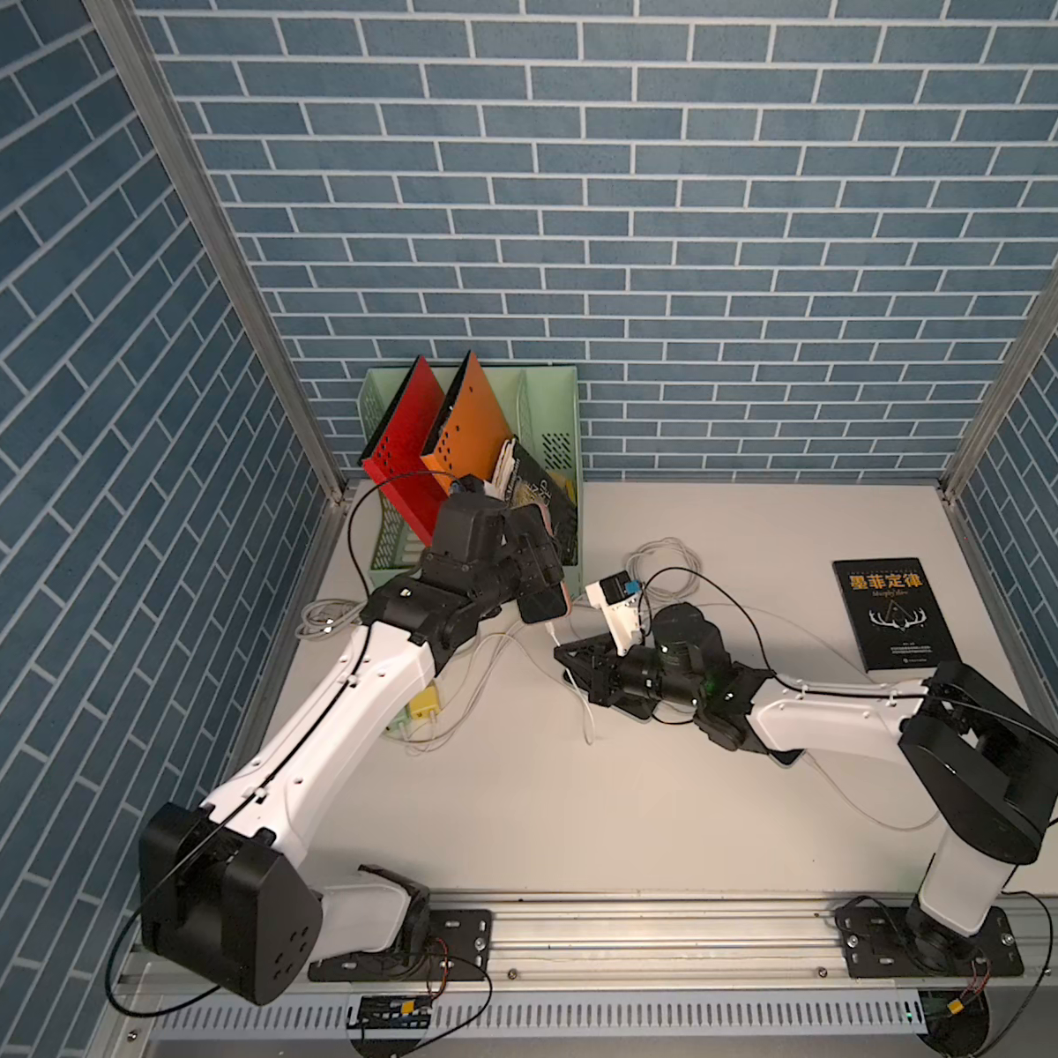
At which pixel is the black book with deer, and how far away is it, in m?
(898, 591), 1.062 m
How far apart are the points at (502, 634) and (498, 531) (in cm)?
42.4
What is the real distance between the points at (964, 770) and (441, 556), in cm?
45.9
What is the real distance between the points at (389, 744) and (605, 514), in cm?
51.8
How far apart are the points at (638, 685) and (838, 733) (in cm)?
24.0
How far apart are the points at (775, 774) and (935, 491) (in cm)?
66.8
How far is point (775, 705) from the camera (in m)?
0.624
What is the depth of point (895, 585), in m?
1.074
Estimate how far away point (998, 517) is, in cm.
114.3
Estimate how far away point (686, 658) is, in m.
0.671
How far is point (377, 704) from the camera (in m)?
0.495
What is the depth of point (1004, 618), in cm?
111.5
